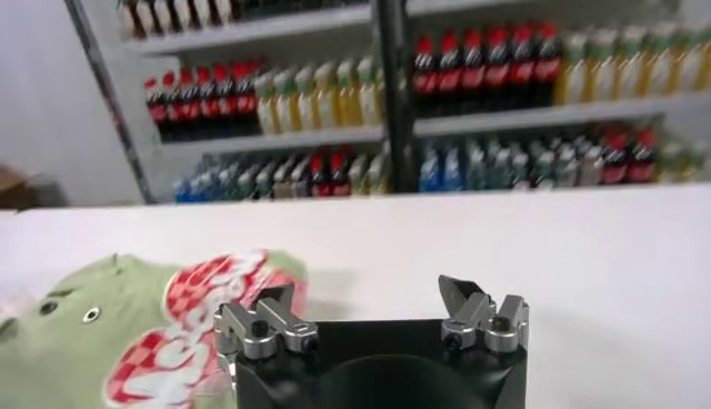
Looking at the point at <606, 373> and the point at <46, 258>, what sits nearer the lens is the point at <606, 373>.
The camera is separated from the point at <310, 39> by 122.0 centimeters.
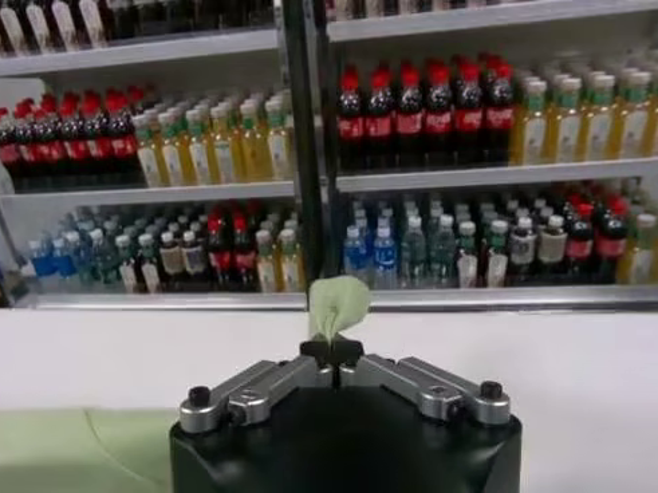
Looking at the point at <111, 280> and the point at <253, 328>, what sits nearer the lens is the point at <253, 328>.
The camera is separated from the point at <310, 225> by 110.7 centimeters.
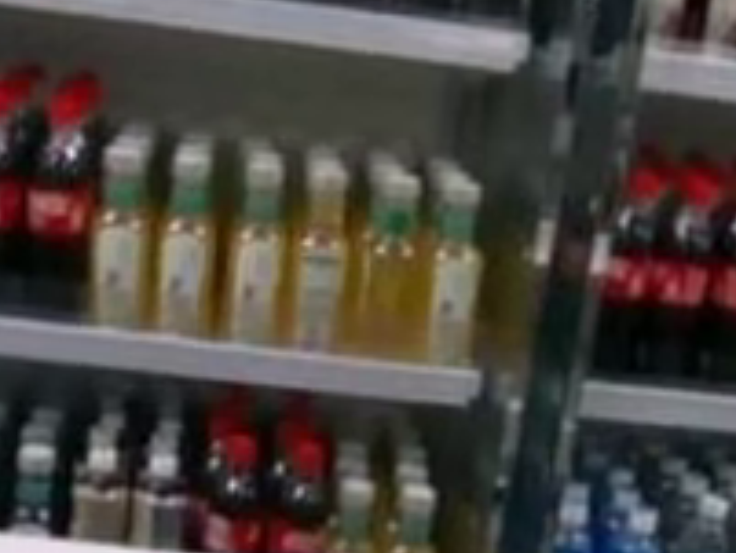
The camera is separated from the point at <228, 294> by 130.9 centimeters.
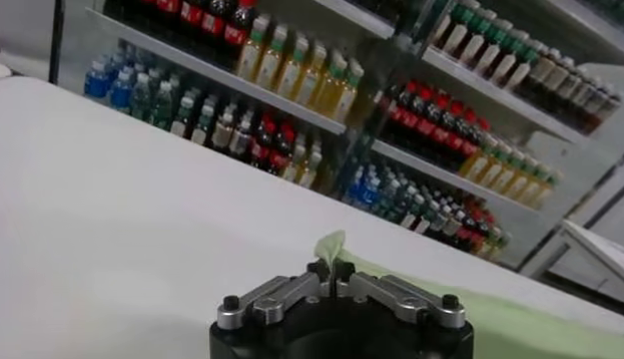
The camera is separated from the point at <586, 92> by 126.6 centimeters.
